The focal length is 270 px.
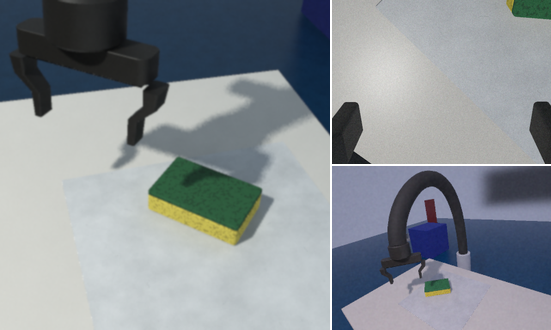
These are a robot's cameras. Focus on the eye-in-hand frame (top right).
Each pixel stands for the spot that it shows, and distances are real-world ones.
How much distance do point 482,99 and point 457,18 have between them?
0.312 feet

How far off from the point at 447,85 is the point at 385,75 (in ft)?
0.21

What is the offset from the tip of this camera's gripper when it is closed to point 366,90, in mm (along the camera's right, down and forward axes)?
(-83, -11, 137)

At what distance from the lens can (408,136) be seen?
32.4 cm

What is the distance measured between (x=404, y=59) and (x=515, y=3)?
0.388ft

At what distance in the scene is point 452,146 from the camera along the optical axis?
1.090ft

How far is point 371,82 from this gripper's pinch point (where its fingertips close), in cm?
15.3

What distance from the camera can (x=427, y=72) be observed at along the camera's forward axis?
0.28 metres

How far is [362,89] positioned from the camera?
0.944 ft

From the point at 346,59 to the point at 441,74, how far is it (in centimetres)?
9.6

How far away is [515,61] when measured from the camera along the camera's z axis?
10.45 inches

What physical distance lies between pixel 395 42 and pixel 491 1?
0.10m

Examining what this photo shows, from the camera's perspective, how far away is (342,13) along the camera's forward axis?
0.797ft

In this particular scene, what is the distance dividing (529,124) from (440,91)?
0.11m

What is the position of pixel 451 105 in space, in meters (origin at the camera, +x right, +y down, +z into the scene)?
(0.011, 0.026, 0.298)

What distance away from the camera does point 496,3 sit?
0.23 m

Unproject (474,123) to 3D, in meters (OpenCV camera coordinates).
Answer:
(0.038, 0.048, 0.312)

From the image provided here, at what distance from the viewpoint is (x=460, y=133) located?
0.32 m

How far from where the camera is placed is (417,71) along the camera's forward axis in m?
0.28

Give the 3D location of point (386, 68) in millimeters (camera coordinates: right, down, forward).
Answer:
(-55, -14, 273)
